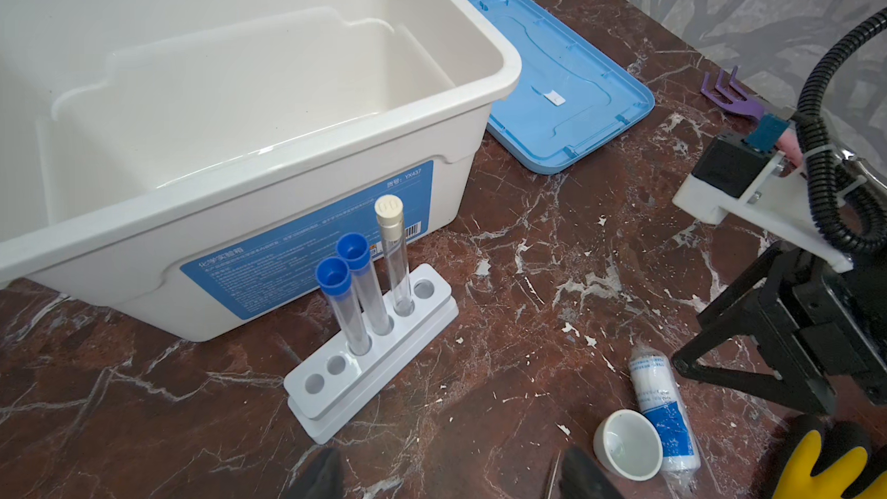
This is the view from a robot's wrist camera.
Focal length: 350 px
the on-screen vertical direction for getting the white-capped tube at (389, 203) to the white bin at (187, 96) is up
The small white blue-labelled bottle at (655, 387) reaches the white bin at (187, 96) after moving, by the camera's directions, 42 cm left, 24 cm up and 4 cm forward.
To place the small white blue-labelled bottle at (655, 387) at the white-capped tube at (389, 203), the robot would have to move it horizontally to the left in the image.
the depth move for the small white blue-labelled bottle at (655, 387) to reach the white-capped tube at (389, 203), relative to the camera, is closer
